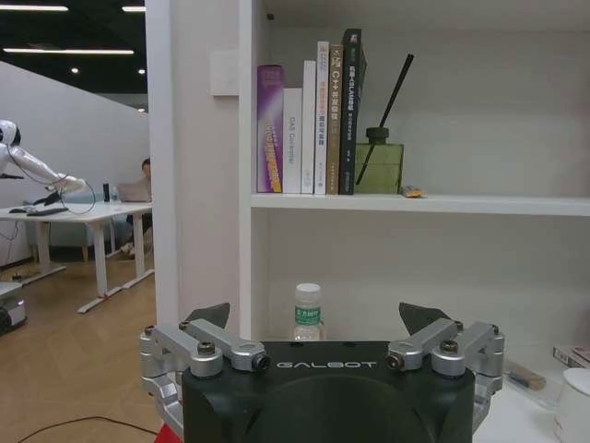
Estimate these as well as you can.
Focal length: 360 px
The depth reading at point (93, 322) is 260cm.
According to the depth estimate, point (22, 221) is 388cm from the camera.
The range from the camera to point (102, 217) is 287cm.
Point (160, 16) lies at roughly 74cm from the camera.
